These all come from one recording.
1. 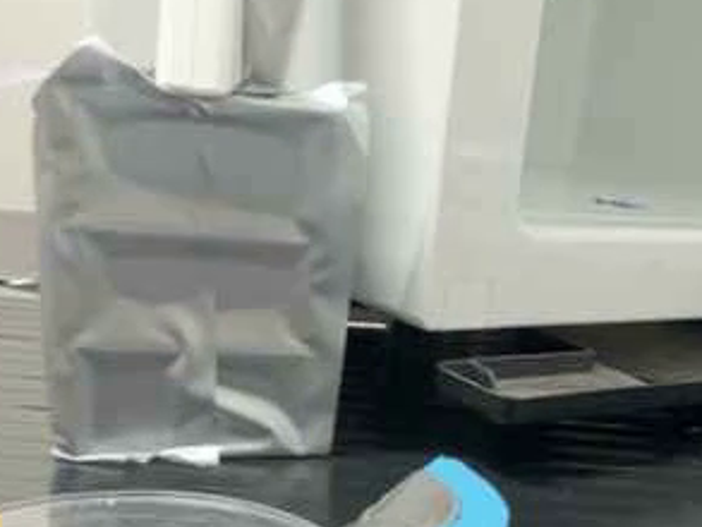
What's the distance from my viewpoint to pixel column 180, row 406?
32.9cm.
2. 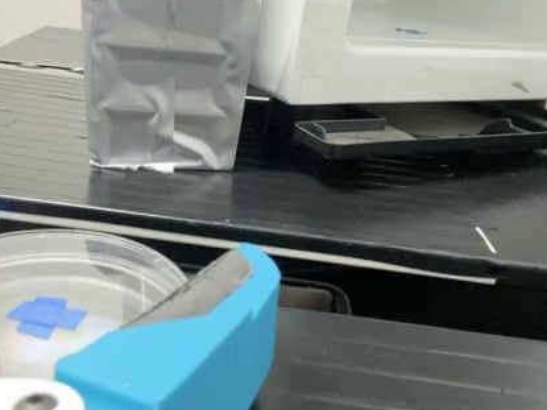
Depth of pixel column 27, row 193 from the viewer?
29.5cm.
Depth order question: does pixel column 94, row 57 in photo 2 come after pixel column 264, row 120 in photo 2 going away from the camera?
No.
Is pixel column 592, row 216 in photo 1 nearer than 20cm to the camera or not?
No.
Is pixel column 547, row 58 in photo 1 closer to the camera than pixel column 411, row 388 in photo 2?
No.
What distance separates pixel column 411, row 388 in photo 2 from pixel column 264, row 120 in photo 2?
28.0cm.
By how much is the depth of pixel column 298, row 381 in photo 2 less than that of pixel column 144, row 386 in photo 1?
14.7cm.
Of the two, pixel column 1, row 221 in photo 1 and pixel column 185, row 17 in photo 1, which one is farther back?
Pixel column 1, row 221 in photo 1.
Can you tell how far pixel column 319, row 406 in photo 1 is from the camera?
33.6cm.
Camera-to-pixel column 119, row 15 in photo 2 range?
29.9cm.
